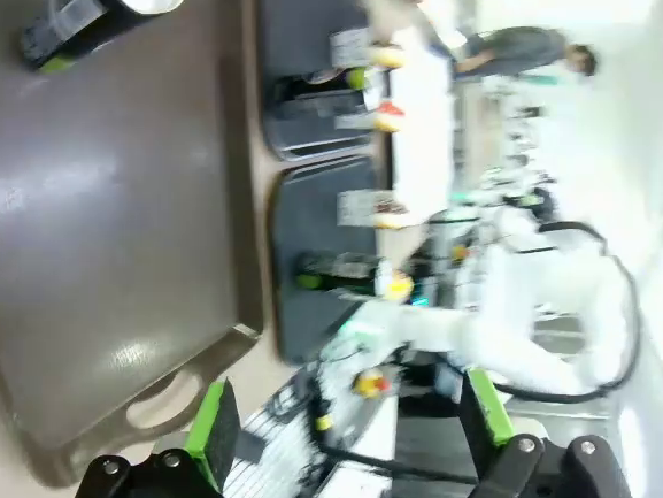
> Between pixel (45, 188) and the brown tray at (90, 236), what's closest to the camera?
pixel (45, 188)
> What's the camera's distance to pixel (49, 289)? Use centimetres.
about 24.4 centimetres
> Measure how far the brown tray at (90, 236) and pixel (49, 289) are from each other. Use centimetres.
about 5.3 centimetres
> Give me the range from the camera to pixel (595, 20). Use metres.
about 2.869 metres
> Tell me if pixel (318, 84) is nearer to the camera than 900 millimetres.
yes
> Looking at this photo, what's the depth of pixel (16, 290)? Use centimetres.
about 21.8 centimetres
